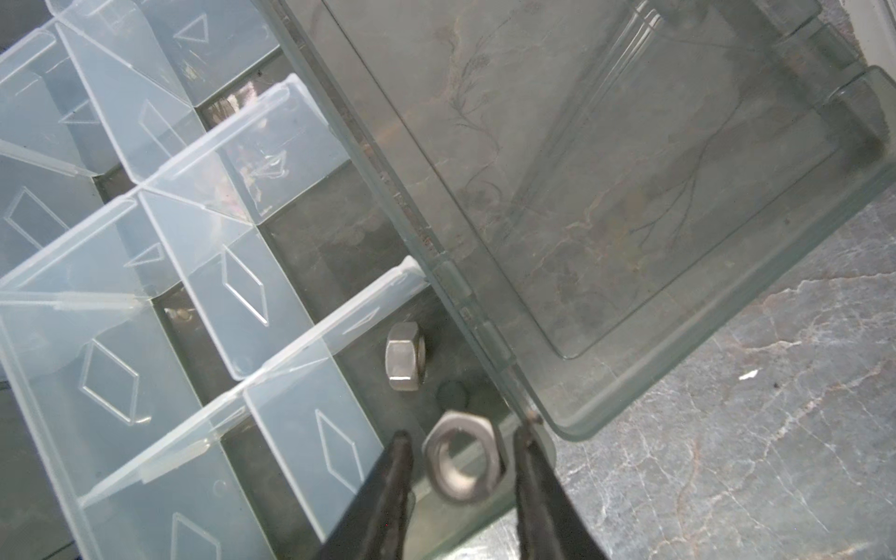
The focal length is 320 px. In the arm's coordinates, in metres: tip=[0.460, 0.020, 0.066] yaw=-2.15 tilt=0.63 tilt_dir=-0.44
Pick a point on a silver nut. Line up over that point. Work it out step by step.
Silver nut: pixel (406, 345)
Where the gripper would land: (466, 405)
Offset right in the picture ≈ -0.022 m
Offset up in the picture ≈ 0.026 m
Picture right, in the arm's axes = (cos(yaw), sin(yaw)) = (cos(-2.15), sin(-2.15)) = (-0.547, -0.837)
Picture up, in the arm's axes = (-sin(yaw), cos(yaw)) = (0.837, -0.547)
Move = offset right × picture right + offset up × picture up = -0.022 × (-0.547, -0.837) + 0.026 × (0.837, -0.547) = (0.034, 0.004) m
Goal = tip + move = (0.460, 0.020) + (0.034, 0.004) = (0.494, 0.024) m
Distance to move = √(0.034² + 0.004²) = 0.034 m
Lined up to begin with (within 0.02 m)? 0.034 ≥ 0.02, so no
